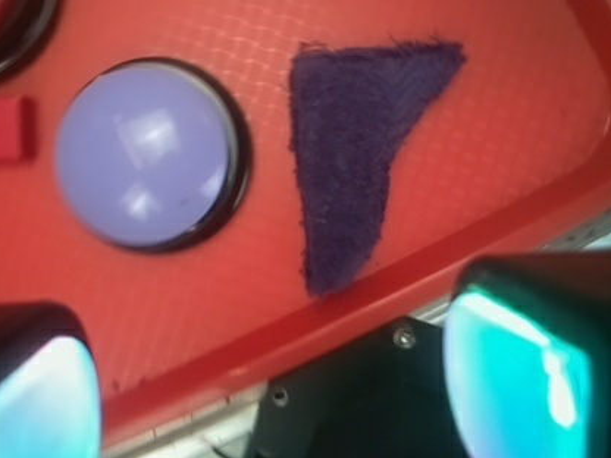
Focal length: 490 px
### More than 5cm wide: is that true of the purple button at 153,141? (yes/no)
yes

